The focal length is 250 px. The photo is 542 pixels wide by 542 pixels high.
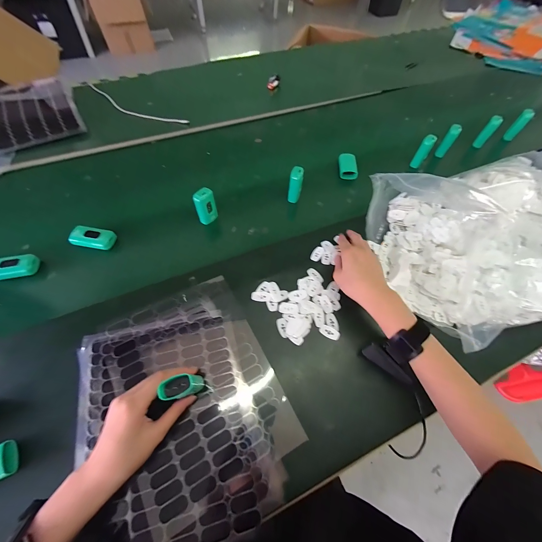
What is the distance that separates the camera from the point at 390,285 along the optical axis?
0.414 meters

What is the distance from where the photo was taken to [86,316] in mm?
376

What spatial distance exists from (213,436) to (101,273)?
0.346 m

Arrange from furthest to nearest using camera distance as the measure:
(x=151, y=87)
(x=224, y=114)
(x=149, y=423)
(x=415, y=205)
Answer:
(x=224, y=114)
(x=151, y=87)
(x=415, y=205)
(x=149, y=423)

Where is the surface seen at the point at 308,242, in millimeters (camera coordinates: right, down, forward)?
(71, -53, 466)

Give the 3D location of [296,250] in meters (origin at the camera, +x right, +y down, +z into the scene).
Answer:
(0.048, -0.037, 0.456)

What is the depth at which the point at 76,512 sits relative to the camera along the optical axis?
23.4 centimetres

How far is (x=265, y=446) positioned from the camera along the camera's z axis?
0.308 meters

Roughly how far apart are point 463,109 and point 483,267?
0.618m

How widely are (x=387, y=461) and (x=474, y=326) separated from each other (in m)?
0.682

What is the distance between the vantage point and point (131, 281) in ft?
1.585

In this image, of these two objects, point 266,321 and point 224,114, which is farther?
point 224,114

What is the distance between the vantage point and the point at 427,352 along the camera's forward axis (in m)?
0.316

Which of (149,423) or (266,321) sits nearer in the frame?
(149,423)

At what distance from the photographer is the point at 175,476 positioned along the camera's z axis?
0.934 feet

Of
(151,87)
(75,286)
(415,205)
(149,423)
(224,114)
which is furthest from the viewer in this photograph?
(224,114)

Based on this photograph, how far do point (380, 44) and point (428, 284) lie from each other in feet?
2.998

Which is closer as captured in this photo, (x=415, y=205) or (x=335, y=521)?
(x=335, y=521)

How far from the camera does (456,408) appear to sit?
0.933 feet

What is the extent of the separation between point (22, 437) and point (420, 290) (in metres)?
0.599

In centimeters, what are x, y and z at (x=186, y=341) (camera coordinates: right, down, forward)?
(-12.3, 10.2, 36.1)

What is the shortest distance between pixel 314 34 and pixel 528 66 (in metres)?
0.862

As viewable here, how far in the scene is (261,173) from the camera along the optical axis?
0.585 m
